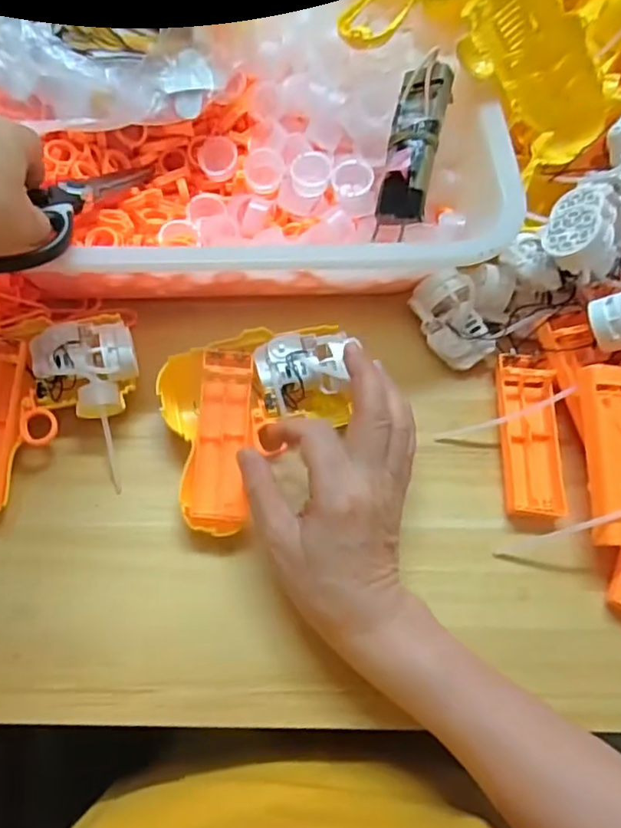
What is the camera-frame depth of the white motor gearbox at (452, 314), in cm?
41.9
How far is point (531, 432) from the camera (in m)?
0.381
